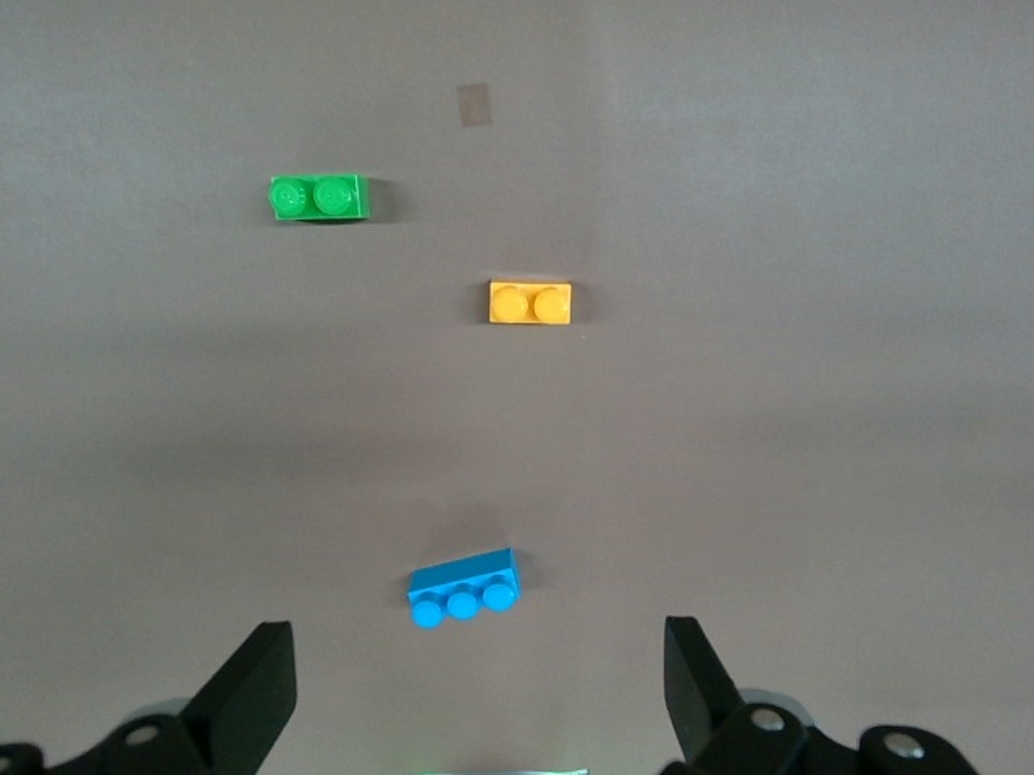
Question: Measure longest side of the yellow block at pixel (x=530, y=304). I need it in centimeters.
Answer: It's 6.3 cm long.

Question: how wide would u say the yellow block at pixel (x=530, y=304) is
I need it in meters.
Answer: My estimate is 0.032 m.

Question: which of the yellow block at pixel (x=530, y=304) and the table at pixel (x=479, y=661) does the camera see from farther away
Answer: Farther: the table

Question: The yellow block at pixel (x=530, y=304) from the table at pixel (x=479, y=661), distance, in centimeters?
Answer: Around 35.9 cm.

